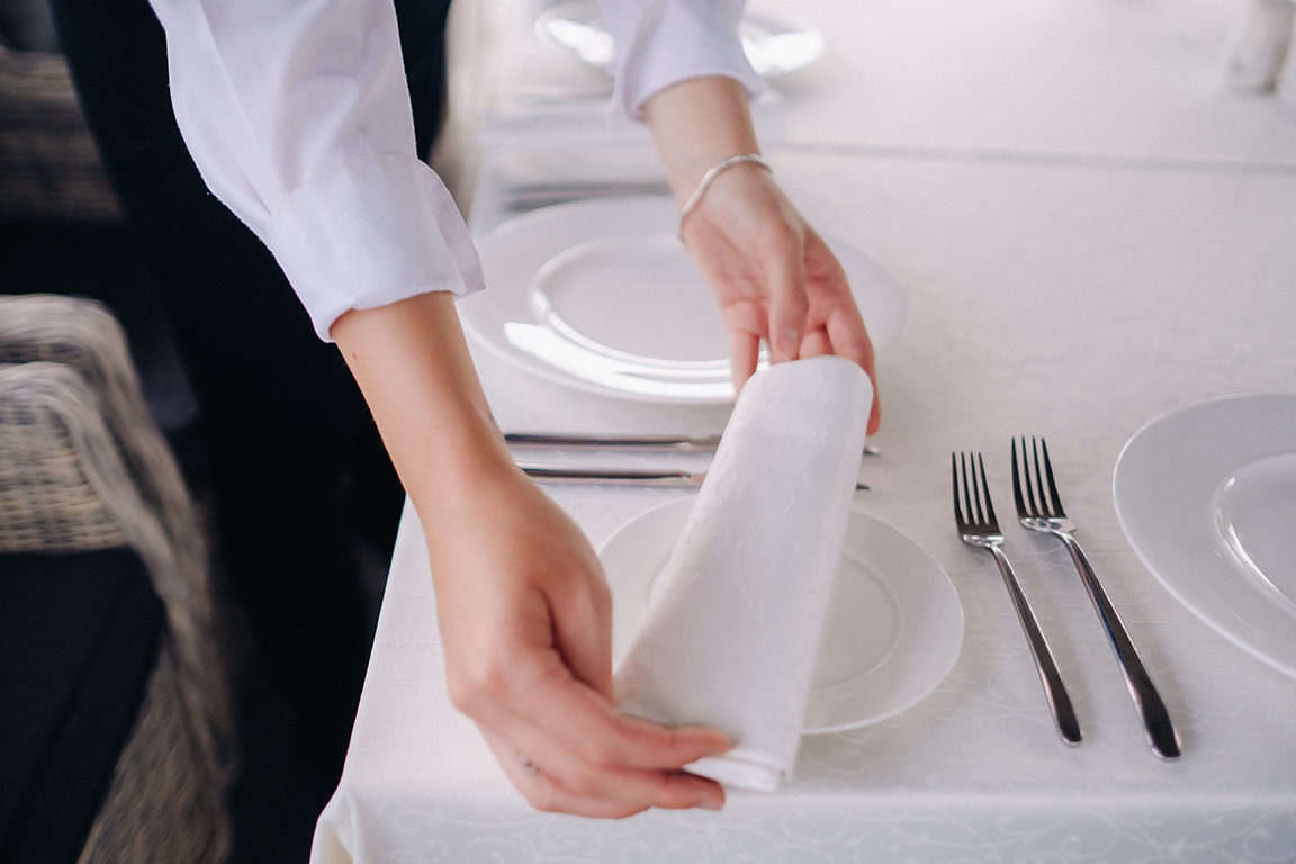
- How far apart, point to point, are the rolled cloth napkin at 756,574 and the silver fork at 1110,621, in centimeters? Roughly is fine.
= 21
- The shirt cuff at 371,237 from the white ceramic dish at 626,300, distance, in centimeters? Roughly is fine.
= 29
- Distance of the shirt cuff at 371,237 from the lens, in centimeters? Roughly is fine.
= 53
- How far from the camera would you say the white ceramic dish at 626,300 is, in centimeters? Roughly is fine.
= 80
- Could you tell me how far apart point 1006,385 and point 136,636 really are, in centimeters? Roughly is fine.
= 70
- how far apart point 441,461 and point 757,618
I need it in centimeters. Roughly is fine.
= 16
